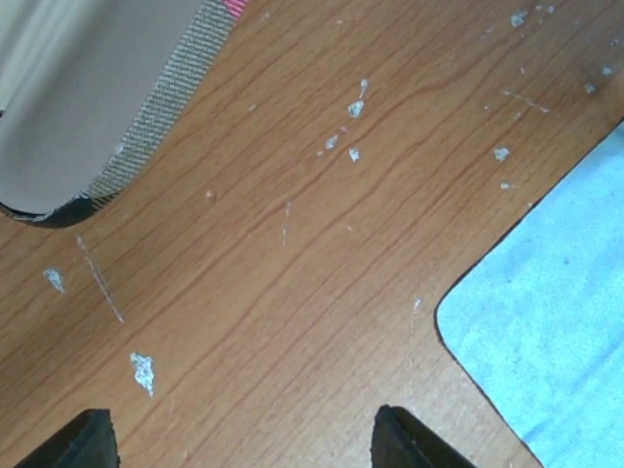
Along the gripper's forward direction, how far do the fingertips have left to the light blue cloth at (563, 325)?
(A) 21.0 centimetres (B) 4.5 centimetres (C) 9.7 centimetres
(C) 9.7 centimetres
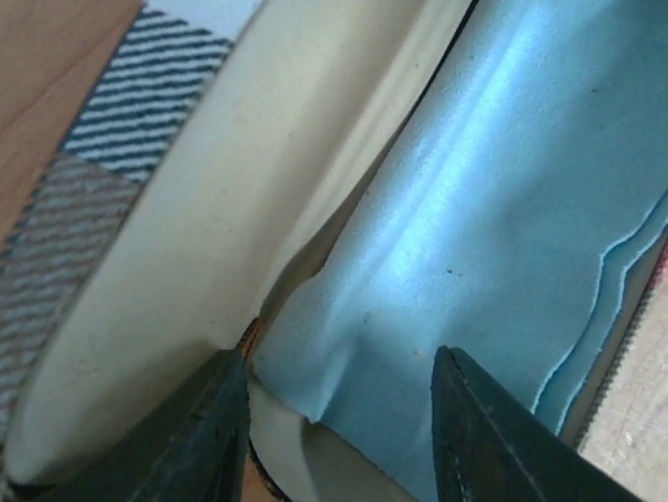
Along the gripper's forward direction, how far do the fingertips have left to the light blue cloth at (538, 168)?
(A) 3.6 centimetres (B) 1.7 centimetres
(A) 3.6 centimetres
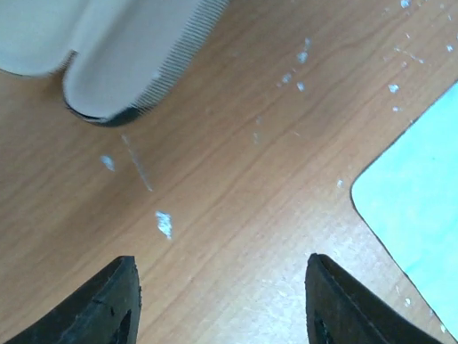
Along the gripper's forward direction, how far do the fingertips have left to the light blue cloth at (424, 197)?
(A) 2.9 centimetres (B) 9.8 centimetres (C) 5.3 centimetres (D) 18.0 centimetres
(B) 9.8 centimetres
